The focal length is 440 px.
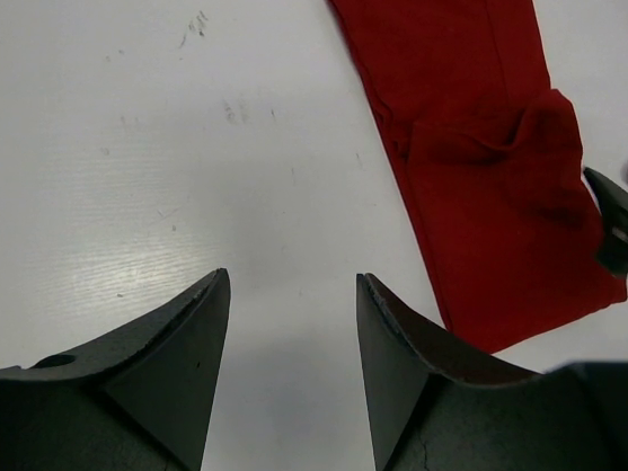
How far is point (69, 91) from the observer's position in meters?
0.344

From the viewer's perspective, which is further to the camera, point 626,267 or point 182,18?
point 182,18

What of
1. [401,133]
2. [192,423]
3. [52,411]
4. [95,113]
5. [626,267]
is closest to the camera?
[52,411]

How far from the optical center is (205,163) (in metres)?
0.364

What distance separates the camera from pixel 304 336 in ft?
1.185

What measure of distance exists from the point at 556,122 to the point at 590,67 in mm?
154

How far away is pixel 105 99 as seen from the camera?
35.1 centimetres

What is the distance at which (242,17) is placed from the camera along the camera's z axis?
1.299 feet

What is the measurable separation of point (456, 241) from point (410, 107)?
134mm

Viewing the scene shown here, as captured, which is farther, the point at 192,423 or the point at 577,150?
the point at 577,150

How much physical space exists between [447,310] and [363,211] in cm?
11.6

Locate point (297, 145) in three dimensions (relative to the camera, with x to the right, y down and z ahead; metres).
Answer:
(-0.015, -0.079, 0.388)

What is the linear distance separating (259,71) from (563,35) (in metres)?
0.365

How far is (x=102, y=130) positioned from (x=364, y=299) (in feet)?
0.992

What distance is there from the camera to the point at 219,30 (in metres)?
0.387

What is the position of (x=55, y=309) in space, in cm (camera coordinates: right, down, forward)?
(-18.7, 5.4, 31.6)

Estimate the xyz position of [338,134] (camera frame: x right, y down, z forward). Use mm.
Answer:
(23, -92, 401)

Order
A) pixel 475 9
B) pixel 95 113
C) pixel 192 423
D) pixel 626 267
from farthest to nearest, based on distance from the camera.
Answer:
pixel 475 9, pixel 95 113, pixel 626 267, pixel 192 423

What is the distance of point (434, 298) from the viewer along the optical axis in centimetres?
39.9

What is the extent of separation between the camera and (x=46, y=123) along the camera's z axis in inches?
13.23

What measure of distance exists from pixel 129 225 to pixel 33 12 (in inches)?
7.55

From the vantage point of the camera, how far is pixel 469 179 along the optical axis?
42.0cm

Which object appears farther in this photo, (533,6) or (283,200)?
(533,6)
